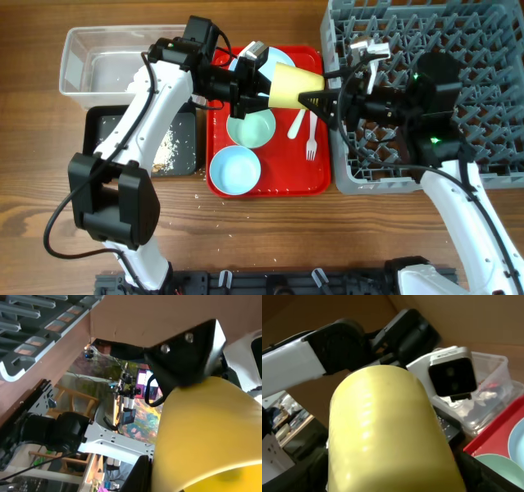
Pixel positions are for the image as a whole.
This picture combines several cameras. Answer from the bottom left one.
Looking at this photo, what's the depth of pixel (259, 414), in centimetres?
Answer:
6.8 centimetres
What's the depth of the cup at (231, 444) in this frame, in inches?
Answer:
2.3 inches
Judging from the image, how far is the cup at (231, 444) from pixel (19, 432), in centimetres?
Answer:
49.9 centimetres
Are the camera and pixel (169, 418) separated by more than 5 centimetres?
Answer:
yes
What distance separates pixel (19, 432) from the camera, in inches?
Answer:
18.3 inches
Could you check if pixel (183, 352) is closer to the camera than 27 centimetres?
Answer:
yes
